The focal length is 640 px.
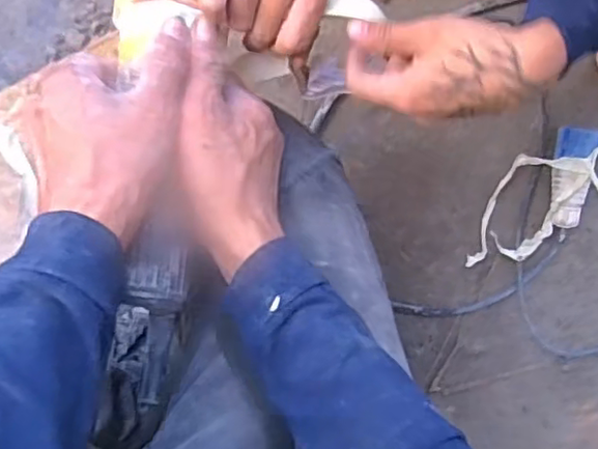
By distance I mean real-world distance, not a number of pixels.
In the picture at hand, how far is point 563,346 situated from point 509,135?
28.1cm

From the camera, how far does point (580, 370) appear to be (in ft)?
2.51

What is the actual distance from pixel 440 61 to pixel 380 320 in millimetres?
212

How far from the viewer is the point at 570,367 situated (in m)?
0.77

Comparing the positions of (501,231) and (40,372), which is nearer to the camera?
(40,372)

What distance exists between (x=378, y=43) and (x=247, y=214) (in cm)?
14.0

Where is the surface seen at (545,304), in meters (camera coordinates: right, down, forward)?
(0.313, 0.101, 0.758)

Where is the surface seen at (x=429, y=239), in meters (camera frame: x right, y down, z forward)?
(0.164, 0.018, 0.773)

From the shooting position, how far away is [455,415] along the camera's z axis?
0.79 m

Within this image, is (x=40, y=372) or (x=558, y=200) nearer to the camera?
(x=40, y=372)

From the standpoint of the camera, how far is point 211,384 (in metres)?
0.47

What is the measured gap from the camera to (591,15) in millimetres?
391

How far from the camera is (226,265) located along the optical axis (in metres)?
0.42

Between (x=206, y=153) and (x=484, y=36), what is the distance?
7.27 inches

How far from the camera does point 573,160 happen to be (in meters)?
0.70

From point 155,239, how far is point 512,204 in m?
0.47

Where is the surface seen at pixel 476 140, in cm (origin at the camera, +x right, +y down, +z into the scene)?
(21.5, -10.1, 74.5)

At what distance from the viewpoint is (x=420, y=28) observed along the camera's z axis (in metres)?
0.41

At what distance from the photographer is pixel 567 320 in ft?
2.49

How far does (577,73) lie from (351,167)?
299mm
